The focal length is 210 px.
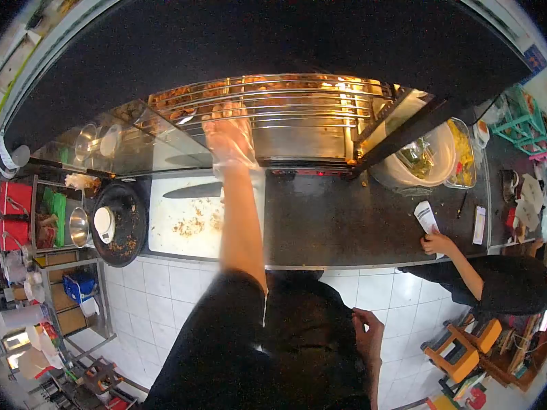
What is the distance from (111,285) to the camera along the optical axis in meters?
1.519

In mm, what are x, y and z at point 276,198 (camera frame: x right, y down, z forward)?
(10, -20, 673)

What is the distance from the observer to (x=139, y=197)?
0.705 meters

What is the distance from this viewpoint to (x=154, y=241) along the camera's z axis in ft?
2.261

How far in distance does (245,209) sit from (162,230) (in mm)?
486

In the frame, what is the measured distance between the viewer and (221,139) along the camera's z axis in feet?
1.306

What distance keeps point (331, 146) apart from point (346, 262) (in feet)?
1.216

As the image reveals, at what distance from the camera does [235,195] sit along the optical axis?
37.8 cm

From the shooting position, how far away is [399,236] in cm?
62.9

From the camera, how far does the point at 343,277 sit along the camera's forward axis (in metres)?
1.348

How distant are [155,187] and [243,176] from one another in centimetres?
49.8

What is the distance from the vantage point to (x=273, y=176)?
2.224 ft

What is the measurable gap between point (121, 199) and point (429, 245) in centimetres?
119.1

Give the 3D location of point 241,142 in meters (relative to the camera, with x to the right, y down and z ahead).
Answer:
(-0.064, -0.125, 0.404)

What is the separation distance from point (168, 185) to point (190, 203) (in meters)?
0.115

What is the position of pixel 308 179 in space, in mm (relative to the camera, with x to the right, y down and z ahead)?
(110, -82, 657)

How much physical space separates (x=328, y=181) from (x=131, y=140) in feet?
2.453

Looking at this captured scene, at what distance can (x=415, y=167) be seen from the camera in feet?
1.743
